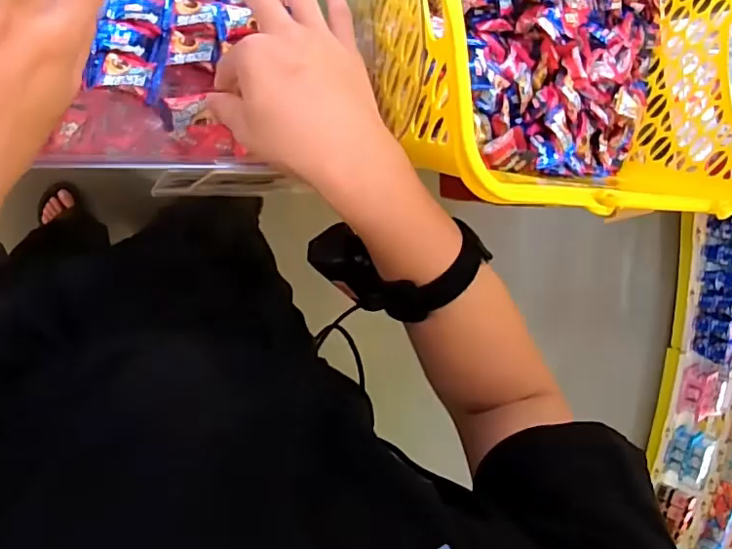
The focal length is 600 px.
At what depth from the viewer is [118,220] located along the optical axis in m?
1.416

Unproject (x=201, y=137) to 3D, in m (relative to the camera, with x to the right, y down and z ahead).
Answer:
(-0.131, -0.109, 0.456)

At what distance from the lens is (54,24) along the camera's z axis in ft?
0.706

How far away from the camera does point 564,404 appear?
1.318 feet

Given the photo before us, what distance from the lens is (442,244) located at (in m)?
0.360

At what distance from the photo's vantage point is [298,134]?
0.316 m

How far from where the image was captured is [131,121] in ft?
1.422

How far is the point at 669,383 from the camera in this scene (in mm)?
2850

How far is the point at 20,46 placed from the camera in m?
0.210

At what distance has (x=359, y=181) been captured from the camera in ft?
1.051
